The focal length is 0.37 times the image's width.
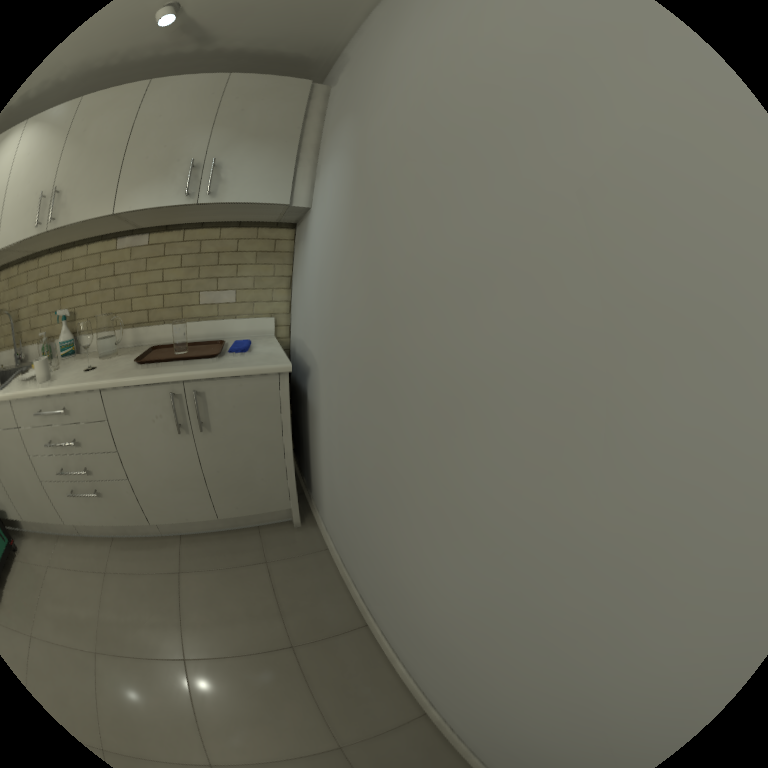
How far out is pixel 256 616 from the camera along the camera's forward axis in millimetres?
793

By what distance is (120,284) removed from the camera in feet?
3.210

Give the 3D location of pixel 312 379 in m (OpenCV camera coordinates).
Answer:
(-0.294, -0.019, 1.140)

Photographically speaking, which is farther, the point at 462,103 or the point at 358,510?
the point at 358,510

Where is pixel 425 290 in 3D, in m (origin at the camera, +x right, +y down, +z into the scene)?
(0.066, -0.148, 0.429)

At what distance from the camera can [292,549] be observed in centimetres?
118.0

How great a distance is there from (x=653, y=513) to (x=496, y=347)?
0.829 feet

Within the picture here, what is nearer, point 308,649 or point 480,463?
point 480,463

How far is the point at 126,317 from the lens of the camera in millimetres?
1055

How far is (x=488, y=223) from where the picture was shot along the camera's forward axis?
297 millimetres

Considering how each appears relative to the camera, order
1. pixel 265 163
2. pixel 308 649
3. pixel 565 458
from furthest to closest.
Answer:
pixel 265 163, pixel 308 649, pixel 565 458

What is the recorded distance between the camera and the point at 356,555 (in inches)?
34.51

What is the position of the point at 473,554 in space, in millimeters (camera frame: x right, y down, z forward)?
(137, 262, 366)

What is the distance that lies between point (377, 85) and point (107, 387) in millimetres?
1303

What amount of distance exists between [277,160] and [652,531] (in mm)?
1475

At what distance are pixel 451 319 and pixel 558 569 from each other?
356 millimetres

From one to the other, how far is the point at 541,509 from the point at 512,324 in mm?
214

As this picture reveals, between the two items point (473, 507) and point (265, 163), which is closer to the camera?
point (473, 507)

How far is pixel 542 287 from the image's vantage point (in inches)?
9.84

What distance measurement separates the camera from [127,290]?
3.323ft

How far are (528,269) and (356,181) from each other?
603mm

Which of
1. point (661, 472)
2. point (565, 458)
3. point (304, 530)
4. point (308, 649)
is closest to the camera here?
point (661, 472)

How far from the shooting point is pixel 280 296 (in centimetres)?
146.1
